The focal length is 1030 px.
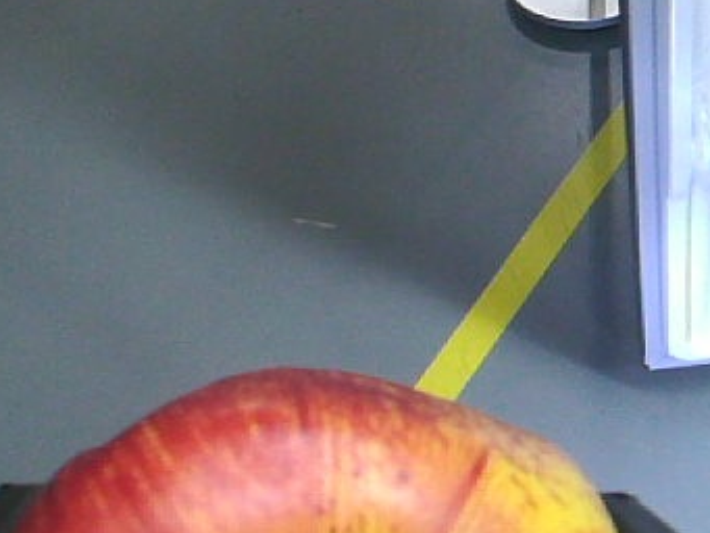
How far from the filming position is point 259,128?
1.648 metres

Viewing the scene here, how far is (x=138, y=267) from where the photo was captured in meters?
1.528

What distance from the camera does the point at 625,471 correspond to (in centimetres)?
114.7

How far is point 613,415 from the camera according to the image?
3.911 feet

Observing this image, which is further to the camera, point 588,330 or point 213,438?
point 588,330

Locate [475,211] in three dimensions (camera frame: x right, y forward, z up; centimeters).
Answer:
(16.7, 143.1, 7.6)

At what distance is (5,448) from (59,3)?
39.15 inches

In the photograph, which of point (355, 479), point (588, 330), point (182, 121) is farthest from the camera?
point (182, 121)

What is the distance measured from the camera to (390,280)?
139.6 cm

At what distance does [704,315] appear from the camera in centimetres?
105.1

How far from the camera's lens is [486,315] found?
1.321 meters

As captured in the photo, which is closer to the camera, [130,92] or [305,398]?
[305,398]

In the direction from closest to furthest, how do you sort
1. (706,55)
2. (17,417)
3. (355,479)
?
(355,479) → (706,55) → (17,417)

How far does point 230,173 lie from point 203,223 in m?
0.101

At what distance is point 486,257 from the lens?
4.519 feet

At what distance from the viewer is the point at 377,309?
1.371m

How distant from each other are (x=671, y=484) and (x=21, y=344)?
3.010ft

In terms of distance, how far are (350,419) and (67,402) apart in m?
1.378

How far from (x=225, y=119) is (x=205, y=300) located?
1.202 ft

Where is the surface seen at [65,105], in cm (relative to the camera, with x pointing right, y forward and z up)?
(-51.0, 181.4, 28.4)

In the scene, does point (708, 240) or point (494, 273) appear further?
point (494, 273)

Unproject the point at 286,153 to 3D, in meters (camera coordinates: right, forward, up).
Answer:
(-0.106, 1.599, 0.176)

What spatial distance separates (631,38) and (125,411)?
0.872 m
